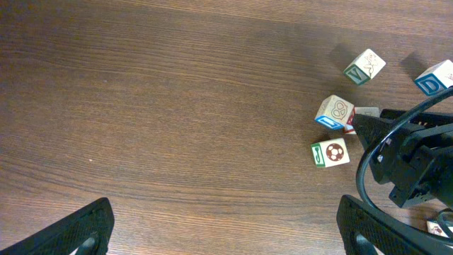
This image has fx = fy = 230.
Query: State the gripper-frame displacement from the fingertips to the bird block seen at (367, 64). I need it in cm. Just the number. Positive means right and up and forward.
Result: (+18, +2, +23)
